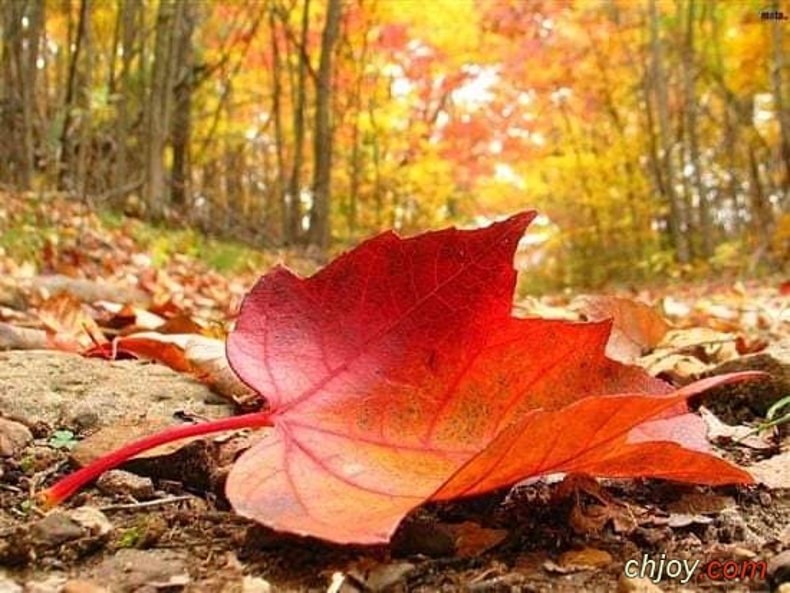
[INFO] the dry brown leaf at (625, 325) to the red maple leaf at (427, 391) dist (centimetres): 18
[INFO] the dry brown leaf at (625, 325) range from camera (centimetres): 41
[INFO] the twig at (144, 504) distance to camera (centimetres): 25
